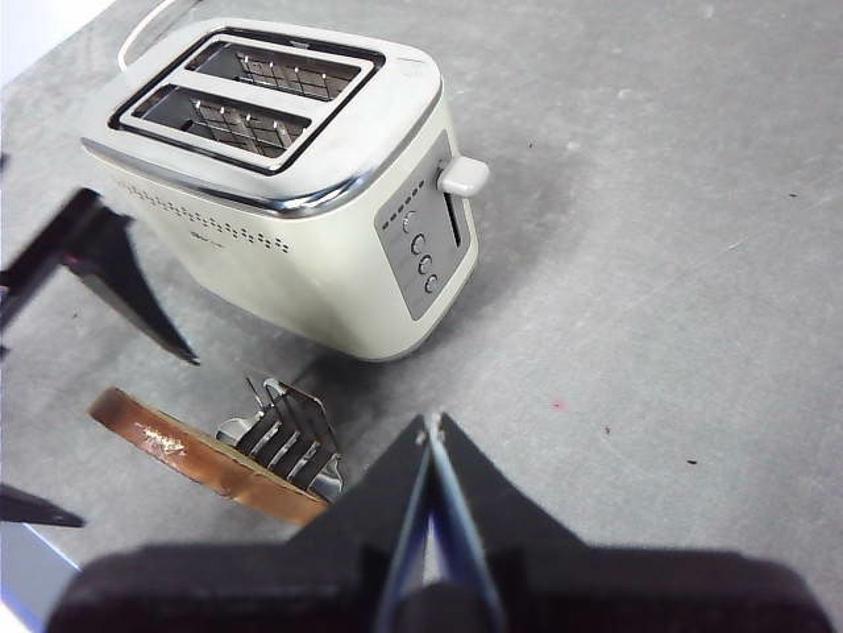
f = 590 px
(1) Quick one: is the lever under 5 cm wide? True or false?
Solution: True
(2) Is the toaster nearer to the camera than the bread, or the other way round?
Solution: The bread
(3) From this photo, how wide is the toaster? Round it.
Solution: 29 cm
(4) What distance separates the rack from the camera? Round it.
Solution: 43 cm
